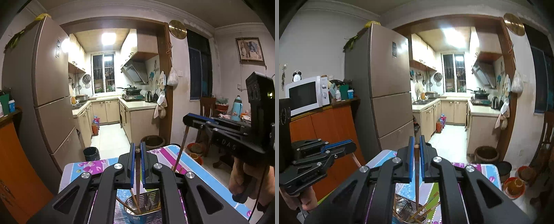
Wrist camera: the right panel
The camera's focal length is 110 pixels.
At what distance from the camera does the spot at 427,57 appear? Roughly is fine.
Answer:
It's about 91 inches away.
Please report the distance between the lens and the spot at 380,145. Roughly is fine.
Answer:
35 inches.
Need depth of the spot at 469,173 from the camera. Roughly is fine.
Answer:
Looks like 2 inches.
Now determine: the spot at 343,51 or the spot at 433,183, which is farther from the camera?
Answer:
It's the spot at 343,51.
Any idea how far the spot at 427,57 is from the spot at 380,145? Roughly is fine.
Answer:
approx 89 inches
